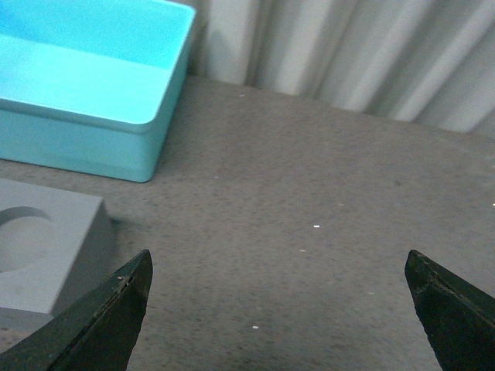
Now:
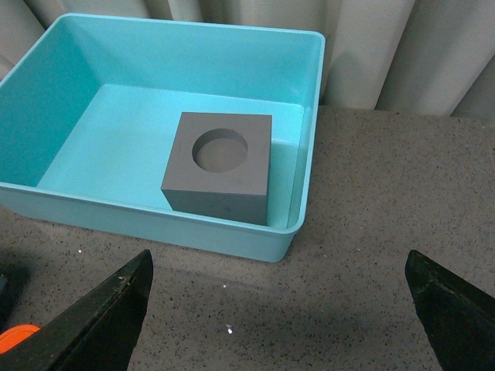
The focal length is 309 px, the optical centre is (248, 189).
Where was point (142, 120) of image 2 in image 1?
[24, 66]
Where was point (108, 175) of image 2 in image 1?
out of view
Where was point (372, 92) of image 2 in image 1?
[239, 66]
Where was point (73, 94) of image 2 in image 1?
out of view
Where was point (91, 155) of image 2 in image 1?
out of view
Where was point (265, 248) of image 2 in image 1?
[129, 154]
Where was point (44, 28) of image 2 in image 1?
out of view
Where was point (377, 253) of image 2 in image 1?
[230, 178]
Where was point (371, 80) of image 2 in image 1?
[237, 55]
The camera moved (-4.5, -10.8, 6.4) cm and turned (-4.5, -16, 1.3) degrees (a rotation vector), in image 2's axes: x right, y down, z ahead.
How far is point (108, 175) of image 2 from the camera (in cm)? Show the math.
In image 1: out of view, so can't triangulate
Depth by eye ≈ 36.6 cm
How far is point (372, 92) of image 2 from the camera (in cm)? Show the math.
In image 1: (239, 66)
Lens distortion: small
With the camera's turn undone = (239, 66) rotated by (4.5, 16, -1.3) degrees = (325, 32)
Disparity in y = 32 − 92 = -60 px
Pixels from centre = 32 − 189 = -157 px
Depth = (focal length × move down − pixels from centre × move ahead) / disparity = (309 × (-10.8) − (-157) × 6.4) / (-60) = (-3337.2 − (-1004.8)) / (-60) = -2332.4 / (-60) = 38.9 cm
